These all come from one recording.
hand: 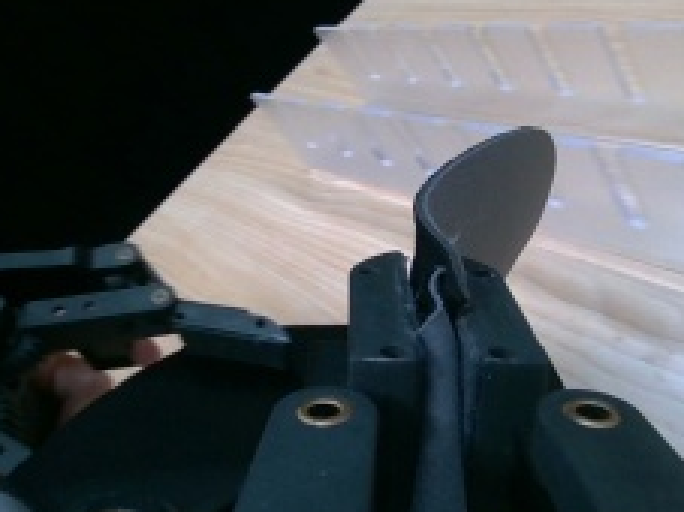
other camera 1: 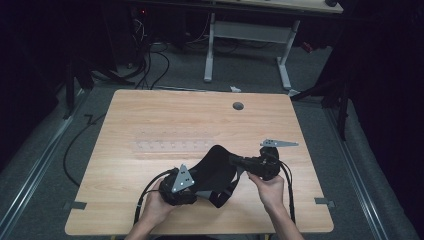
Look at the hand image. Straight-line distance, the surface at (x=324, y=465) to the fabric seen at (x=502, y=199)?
Roughly 109 mm.
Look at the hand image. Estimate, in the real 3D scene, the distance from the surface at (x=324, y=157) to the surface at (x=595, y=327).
Roughly 228 mm.
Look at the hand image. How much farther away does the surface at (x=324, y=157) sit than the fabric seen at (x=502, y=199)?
Roughly 275 mm.
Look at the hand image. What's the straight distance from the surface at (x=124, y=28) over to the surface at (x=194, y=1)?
Roughly 83 mm.
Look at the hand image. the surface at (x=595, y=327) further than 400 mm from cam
No.
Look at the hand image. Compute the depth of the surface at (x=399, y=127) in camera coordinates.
Roughly 325 mm.
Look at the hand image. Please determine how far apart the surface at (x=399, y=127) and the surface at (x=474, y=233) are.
Roughly 186 mm.
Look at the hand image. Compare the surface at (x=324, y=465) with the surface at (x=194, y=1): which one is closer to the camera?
The surface at (x=324, y=465).
